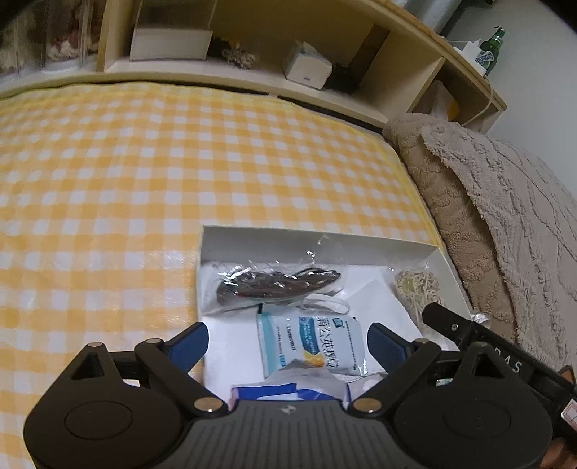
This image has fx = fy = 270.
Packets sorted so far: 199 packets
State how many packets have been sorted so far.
199 packets

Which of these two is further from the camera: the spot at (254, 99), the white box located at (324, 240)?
the spot at (254, 99)

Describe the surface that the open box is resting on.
A yellow and white checked cloth

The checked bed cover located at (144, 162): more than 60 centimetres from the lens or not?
nope

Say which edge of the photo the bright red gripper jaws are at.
The gripper jaws are at the bottom edge, but they are black, not bright red.

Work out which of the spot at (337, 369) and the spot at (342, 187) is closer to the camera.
the spot at (337, 369)

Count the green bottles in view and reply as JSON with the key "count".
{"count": 1}

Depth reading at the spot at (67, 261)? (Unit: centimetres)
19 centimetres

